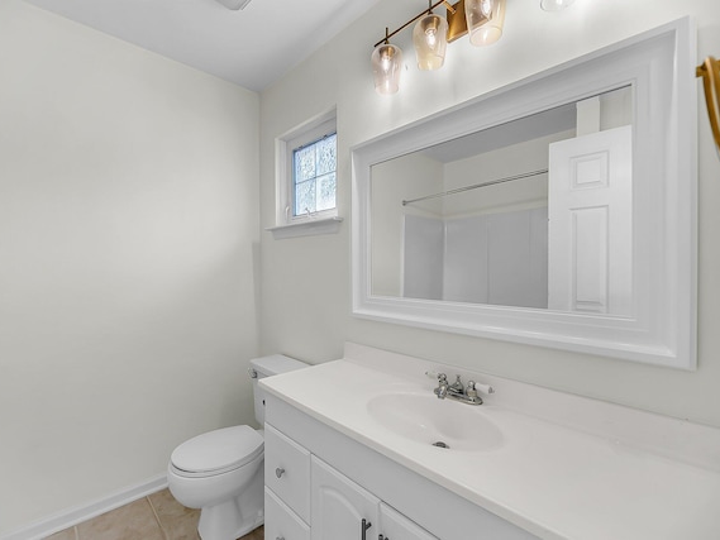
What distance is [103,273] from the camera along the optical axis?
5.49 feet

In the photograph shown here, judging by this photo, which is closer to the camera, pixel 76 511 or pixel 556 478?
pixel 556 478

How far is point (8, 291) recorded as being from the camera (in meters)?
1.43

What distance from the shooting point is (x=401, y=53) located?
1.36 metres

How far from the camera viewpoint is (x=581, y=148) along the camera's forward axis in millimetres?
958

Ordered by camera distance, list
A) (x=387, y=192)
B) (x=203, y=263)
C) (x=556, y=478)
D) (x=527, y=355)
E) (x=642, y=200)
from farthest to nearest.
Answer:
(x=203, y=263)
(x=387, y=192)
(x=527, y=355)
(x=642, y=200)
(x=556, y=478)

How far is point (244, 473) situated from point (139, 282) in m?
1.15

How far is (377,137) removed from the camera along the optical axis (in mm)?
1425

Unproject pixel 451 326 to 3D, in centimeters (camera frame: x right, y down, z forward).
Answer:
(32, 20, 121)

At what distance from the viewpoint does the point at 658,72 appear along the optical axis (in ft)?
2.73

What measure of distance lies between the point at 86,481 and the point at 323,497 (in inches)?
58.0

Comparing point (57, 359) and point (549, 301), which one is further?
point (57, 359)

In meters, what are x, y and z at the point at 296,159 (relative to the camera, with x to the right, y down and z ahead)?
(-0.42, -0.72, 2.15)

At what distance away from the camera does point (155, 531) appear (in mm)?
1561

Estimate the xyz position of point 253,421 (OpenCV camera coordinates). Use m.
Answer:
(-0.73, 1.03, 2.23)

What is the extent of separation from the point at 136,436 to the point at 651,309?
7.57ft

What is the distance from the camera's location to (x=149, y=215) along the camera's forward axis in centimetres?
183

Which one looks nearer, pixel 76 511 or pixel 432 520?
pixel 432 520

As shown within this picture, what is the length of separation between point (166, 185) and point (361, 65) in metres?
1.27

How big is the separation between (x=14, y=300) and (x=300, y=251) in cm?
134

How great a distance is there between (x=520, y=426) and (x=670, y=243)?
1.92ft

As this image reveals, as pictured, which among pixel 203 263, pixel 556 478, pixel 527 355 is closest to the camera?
pixel 556 478

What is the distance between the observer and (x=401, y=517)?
0.80m
